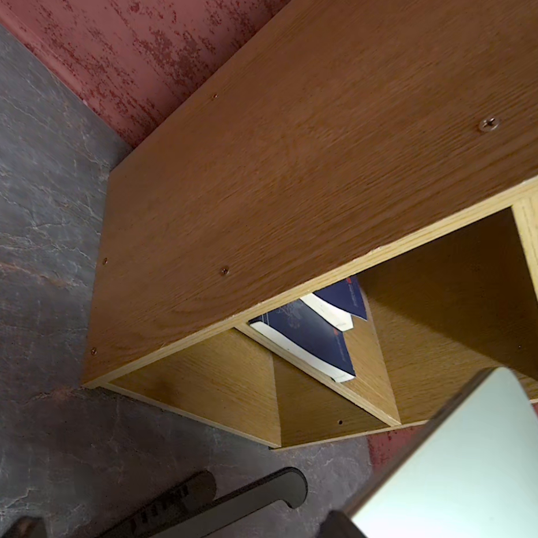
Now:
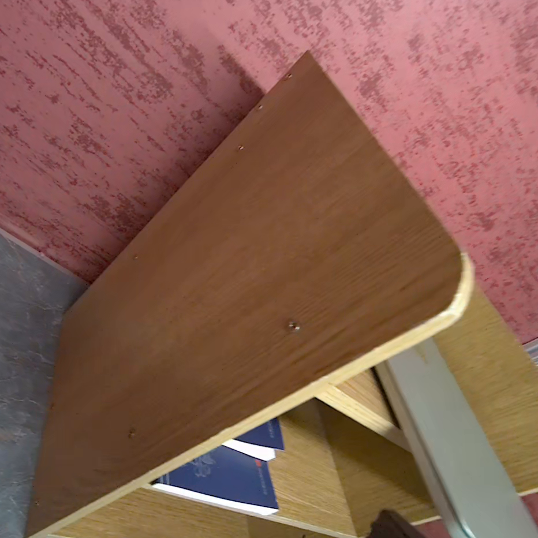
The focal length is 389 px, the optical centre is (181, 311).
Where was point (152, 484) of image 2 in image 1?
[250, 323]
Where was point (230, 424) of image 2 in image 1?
[385, 242]
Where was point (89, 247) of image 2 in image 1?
[138, 101]
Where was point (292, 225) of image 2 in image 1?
[484, 14]
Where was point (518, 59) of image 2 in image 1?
out of view
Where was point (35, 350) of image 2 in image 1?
[84, 202]
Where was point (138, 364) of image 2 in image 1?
[231, 202]
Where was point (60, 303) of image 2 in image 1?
[106, 158]
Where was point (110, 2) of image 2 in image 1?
out of view
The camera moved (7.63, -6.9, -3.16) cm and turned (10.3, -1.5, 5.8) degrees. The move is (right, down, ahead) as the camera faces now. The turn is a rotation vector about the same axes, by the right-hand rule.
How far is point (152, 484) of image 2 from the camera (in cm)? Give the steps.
Same point in image 1: (250, 323)
Lens distortion: small, but non-square pixels can throw off triangulation
Estimated depth ~ 27.8 cm
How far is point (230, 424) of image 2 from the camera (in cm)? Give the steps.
Same point in image 1: (385, 242)
Lens distortion: small, but non-square pixels can throw off triangulation
Estimated depth ~ 22.6 cm
